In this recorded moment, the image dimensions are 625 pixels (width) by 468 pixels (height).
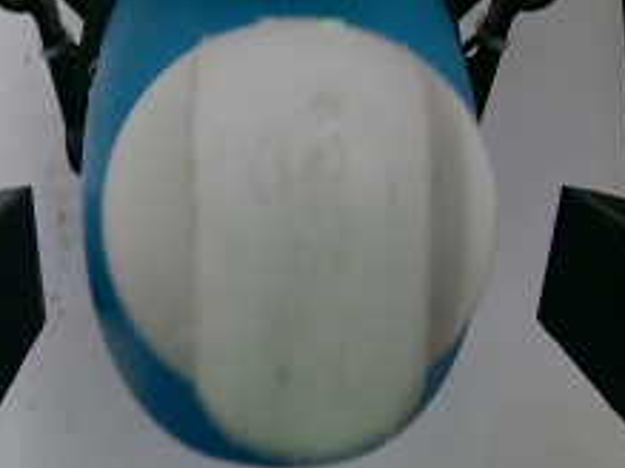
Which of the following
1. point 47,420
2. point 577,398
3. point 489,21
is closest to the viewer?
point 489,21

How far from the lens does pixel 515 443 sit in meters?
0.286

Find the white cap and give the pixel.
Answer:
(295, 243)

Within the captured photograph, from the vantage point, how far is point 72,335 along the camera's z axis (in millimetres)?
271

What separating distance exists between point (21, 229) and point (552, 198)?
0.249m

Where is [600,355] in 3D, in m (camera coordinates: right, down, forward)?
(0.042, 0.018, 0.097)

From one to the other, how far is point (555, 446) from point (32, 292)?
253 mm

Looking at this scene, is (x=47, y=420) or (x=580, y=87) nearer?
(x=47, y=420)

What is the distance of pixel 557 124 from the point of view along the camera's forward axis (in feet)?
0.958

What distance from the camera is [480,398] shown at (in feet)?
0.937

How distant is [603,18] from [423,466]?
217mm

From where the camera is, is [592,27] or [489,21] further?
[592,27]

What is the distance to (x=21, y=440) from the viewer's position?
10.54 inches

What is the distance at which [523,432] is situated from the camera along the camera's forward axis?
0.287m

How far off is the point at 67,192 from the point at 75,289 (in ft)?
0.147

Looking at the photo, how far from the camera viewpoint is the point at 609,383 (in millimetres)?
95

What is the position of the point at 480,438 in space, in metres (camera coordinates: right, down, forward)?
(0.072, 0.089, 0.285)

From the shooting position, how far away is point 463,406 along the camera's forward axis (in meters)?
0.285
